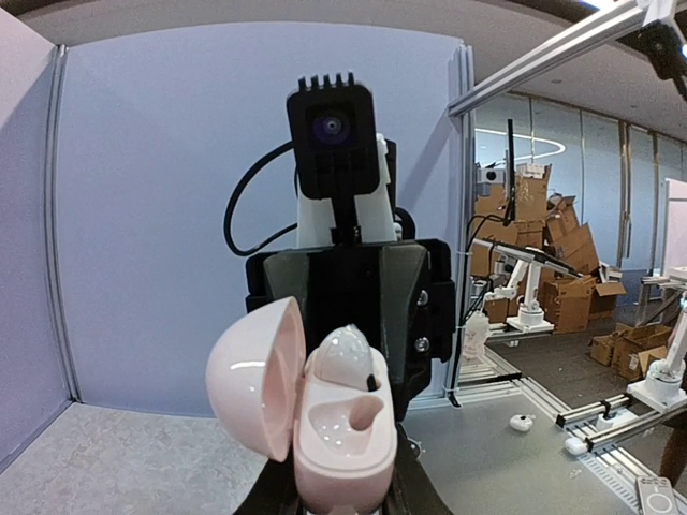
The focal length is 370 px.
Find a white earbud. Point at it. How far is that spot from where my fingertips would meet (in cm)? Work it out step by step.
Where the fingertips would meet: at (341, 442), depth ≈ 9.3 cm
White earbud: at (341, 364), depth ≈ 8.1 cm
Ahead = object depth - fingertip depth = 8.1 - 9.3 = -1.2 cm
Right of the fingertips ≈ 0.0 cm
Down from the fingertips ≈ -2.7 cm
Total distance = √(ahead² + right² + down²) = √((-1.2)² + 0.0² + (-2.7)²) = 3.0 cm
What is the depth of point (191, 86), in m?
0.736
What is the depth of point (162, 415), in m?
0.749
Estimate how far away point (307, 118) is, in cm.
14.1
